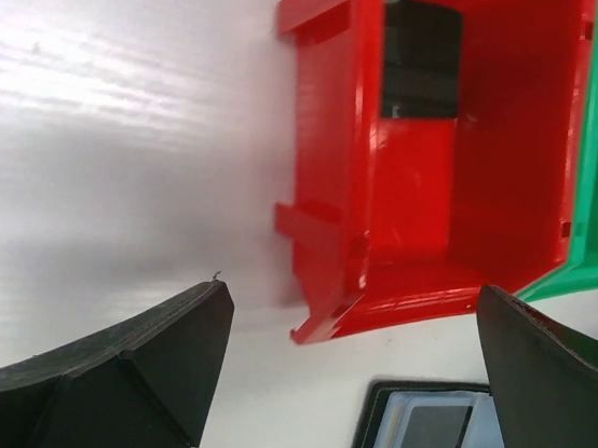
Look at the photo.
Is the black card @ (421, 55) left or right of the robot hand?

Right.

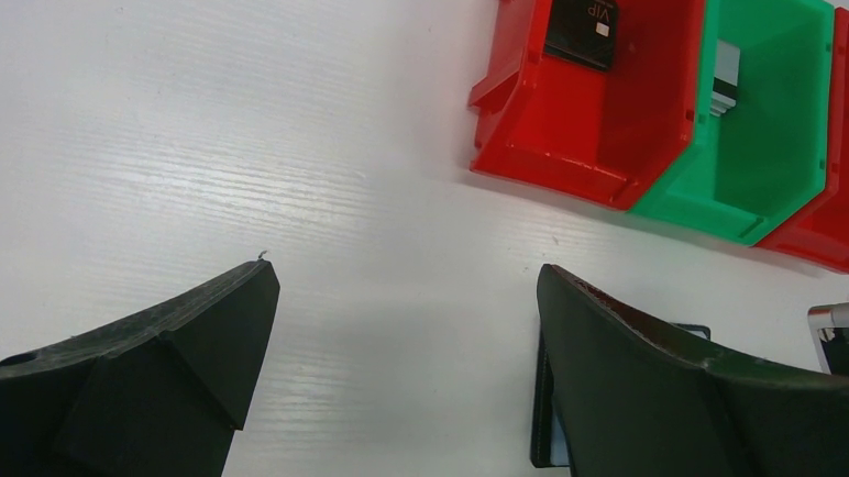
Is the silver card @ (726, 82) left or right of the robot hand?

Right.

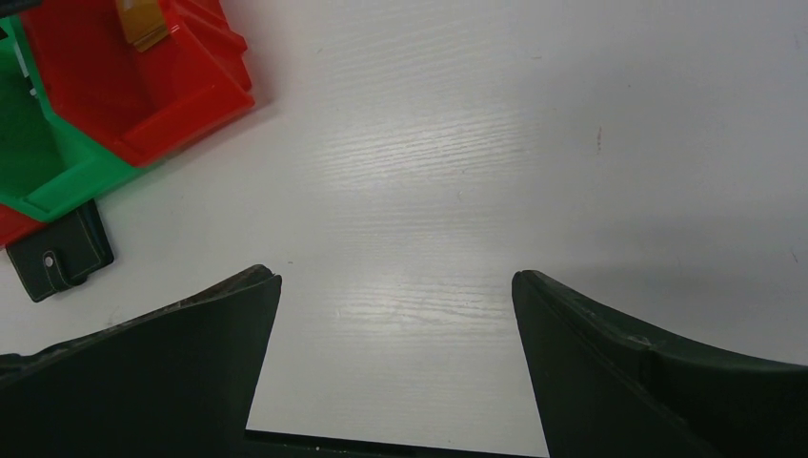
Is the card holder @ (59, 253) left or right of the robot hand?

Left.

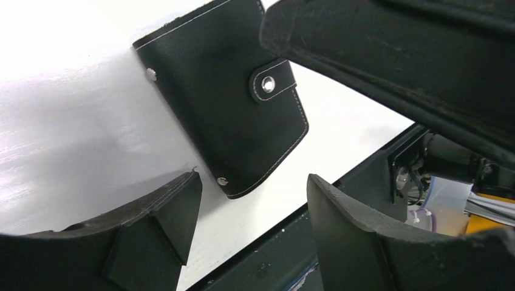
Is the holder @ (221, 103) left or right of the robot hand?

Left.

